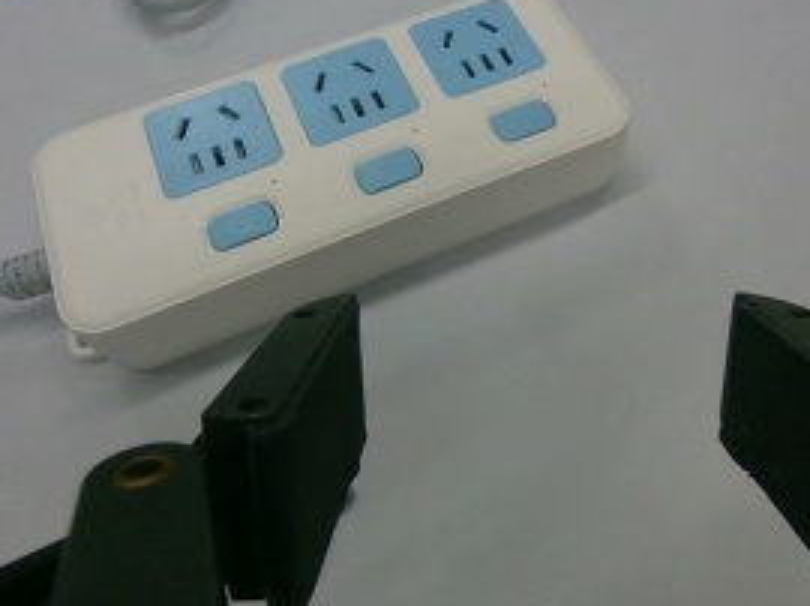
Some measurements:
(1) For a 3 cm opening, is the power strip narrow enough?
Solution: no
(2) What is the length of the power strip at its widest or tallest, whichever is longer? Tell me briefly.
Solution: 16.5 cm.
